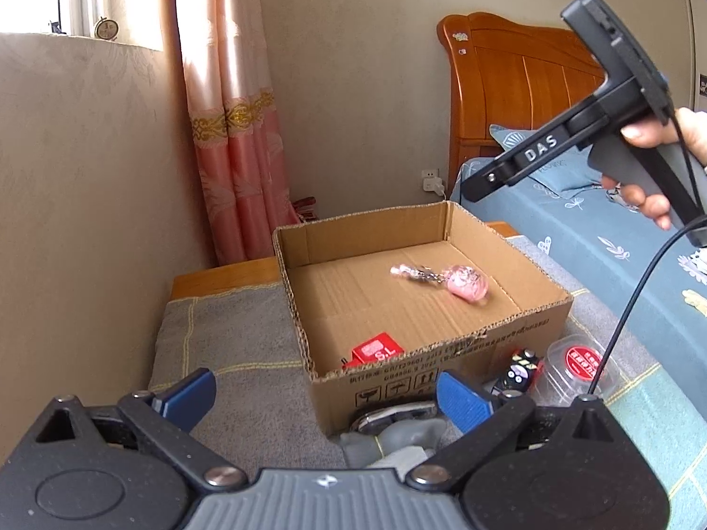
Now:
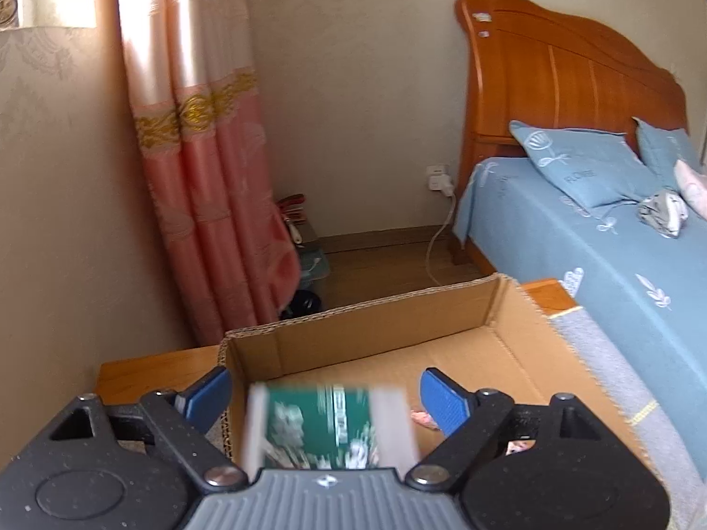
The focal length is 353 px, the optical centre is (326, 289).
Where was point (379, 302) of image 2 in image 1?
[368, 212]
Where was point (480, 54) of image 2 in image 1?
[459, 69]
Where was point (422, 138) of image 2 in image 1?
[415, 146]
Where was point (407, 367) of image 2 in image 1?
[391, 260]
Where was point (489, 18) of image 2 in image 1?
[466, 37]
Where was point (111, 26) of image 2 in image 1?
[173, 52]
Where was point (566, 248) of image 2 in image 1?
[535, 222]
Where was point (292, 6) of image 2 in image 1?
[300, 36]
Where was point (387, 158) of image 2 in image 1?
[386, 164]
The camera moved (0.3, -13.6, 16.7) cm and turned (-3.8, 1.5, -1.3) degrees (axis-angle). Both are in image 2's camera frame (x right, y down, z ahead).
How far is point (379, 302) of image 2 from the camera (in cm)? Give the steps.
Match in image 1: (368, 212)
Lens distortion: small
Without the rotation = (368, 212) rotated by (3.8, -1.5, 1.3) degrees = (361, 188)
Parallax in y = 188 - 302 = -114 px
Pixels from centre = 188 - 289 = -101 px
Depth = (focal length · move down - pixels from centre · move ahead) / parallax = (353 · (-13.6) - (-101) · 16.7) / (-114) = (-4800.8 - (-1686.7)) / (-114) = -3114.1 / (-114) = 27.3 cm
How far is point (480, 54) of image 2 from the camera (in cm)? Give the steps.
Match in image 1: (459, 69)
Lens distortion: too large to triangulate
Estimated depth ≈ 86.0 cm
